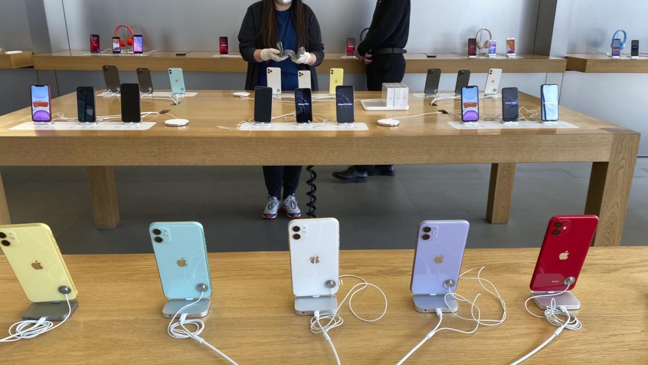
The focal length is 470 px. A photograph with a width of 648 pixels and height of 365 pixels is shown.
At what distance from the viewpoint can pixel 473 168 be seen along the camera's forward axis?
3.74 metres

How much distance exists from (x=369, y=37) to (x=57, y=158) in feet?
7.12

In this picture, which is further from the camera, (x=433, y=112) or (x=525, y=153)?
(x=433, y=112)

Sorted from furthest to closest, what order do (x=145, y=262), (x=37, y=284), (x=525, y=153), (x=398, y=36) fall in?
(x=398, y=36) → (x=525, y=153) → (x=145, y=262) → (x=37, y=284)

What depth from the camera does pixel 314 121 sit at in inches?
76.7

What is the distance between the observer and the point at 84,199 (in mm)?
3010

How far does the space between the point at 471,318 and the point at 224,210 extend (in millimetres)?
2161

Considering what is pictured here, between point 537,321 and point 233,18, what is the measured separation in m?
3.92

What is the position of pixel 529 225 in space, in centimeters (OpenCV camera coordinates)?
(116, 24, 267)

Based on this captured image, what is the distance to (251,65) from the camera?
263 cm

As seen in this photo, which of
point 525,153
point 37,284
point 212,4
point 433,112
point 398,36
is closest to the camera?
point 37,284

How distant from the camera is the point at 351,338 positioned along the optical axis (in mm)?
825

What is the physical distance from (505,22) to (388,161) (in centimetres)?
321

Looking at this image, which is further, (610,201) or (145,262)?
(610,201)

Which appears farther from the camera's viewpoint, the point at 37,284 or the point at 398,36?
the point at 398,36

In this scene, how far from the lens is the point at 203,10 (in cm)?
416

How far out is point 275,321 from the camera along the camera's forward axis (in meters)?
0.87

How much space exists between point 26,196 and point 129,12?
195 centimetres

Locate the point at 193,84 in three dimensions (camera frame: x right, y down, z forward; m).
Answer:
(-1.08, -0.80, 3.90)

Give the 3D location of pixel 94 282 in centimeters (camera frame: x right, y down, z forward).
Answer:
(-48, 21, 99)

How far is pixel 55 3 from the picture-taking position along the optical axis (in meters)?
4.05

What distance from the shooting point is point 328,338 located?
81 centimetres

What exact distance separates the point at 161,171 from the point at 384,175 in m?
1.70
